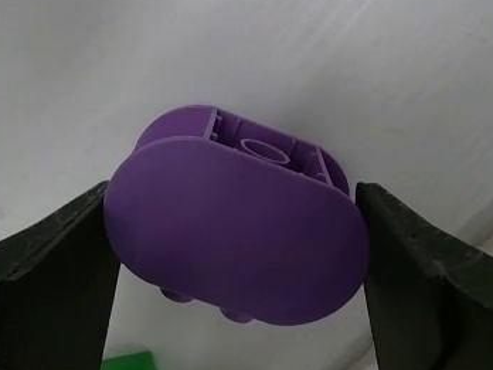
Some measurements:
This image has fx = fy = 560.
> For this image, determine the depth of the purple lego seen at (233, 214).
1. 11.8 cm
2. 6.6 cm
1
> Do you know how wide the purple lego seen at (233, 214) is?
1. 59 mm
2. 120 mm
1
